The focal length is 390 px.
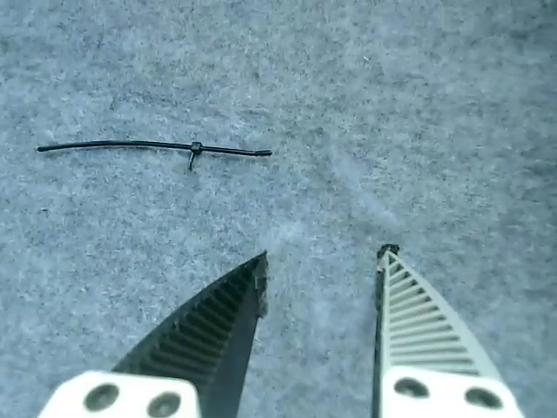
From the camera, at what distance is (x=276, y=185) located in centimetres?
17.6

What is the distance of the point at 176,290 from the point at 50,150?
90 mm

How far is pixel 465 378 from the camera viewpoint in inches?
2.98

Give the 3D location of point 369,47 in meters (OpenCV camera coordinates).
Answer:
(0.042, -0.074, 0.181)

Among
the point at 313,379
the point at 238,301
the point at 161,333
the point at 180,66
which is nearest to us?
the point at 161,333

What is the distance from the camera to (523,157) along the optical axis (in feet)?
0.556

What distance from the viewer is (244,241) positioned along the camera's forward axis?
174 millimetres

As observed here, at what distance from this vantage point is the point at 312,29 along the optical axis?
7.27 inches

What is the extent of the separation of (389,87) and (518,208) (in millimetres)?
76

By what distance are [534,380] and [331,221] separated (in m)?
0.103

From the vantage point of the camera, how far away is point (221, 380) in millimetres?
90

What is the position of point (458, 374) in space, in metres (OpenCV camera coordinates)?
(0.035, 0.032, 0.077)

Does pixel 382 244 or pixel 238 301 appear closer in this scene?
pixel 238 301

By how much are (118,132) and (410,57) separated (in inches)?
5.47

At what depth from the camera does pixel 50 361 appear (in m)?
0.174

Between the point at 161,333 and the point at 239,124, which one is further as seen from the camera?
the point at 239,124

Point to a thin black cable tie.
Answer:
[197,147]

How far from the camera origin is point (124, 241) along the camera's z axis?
178mm
